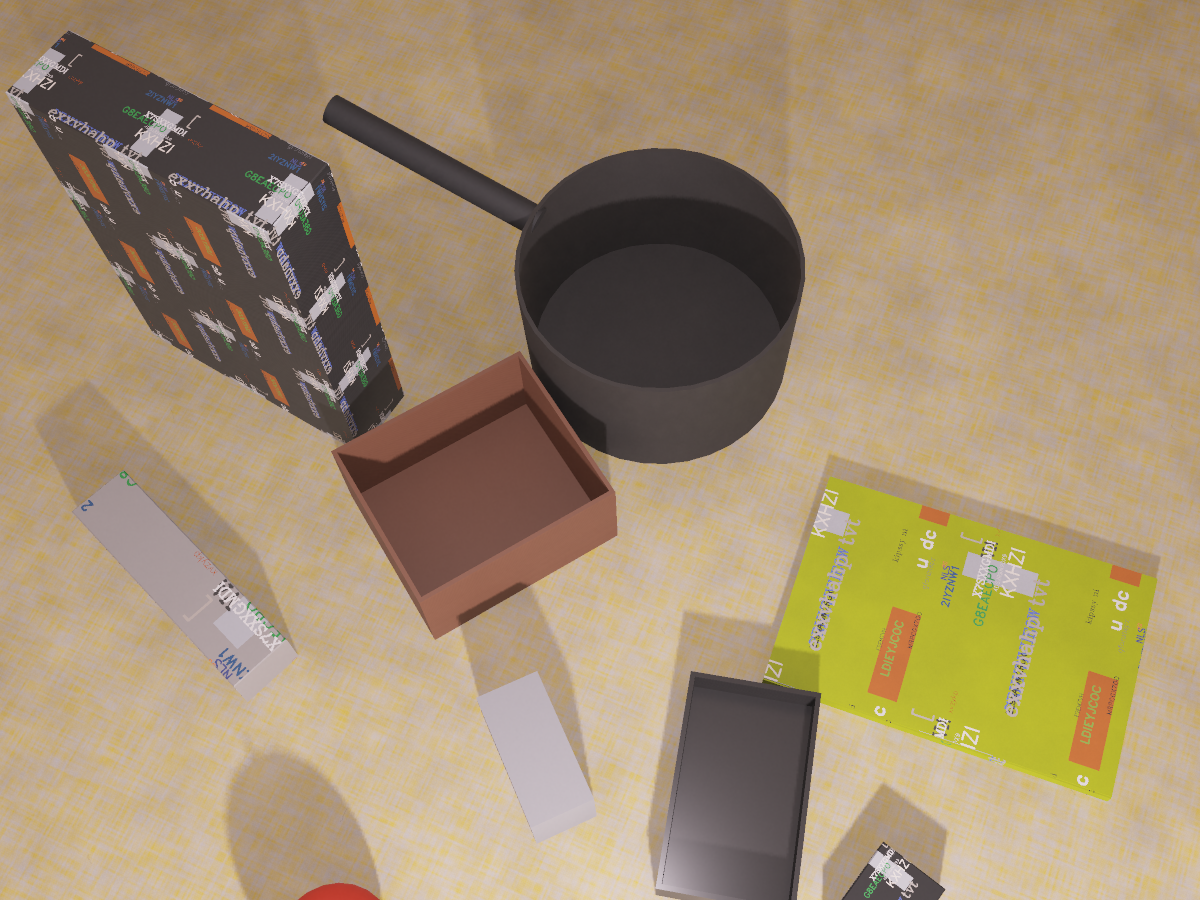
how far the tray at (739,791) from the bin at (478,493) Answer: Straight line: 11 in.
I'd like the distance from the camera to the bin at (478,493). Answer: Roughly 40 in from the viewpoint.
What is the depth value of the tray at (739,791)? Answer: It's roughly 36 in from the lens.
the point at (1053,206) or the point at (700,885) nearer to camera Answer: The nearer one is the point at (700,885).
